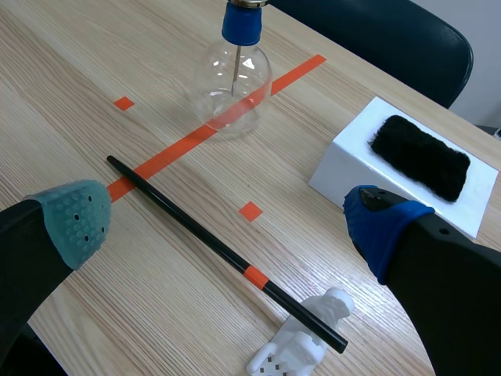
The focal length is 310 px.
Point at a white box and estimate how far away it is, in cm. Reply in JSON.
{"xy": [350, 164], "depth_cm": 30.2}
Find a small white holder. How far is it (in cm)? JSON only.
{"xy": [294, 352], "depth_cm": 22.4}
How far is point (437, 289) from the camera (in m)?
0.07
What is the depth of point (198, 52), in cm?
47.2
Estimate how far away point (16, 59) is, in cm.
39.5
